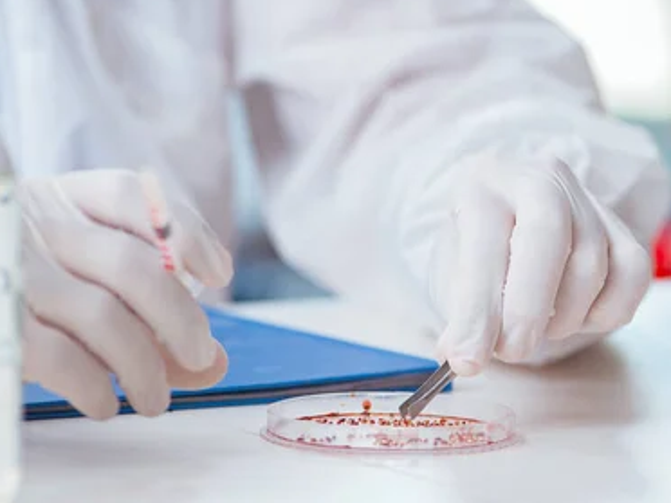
the white latex glove seen at (114,294) width (real):
0.089 metres
distance from the blue notebook cover seen at (269,370) to the white latex glove seen at (114,294):
0.155 metres
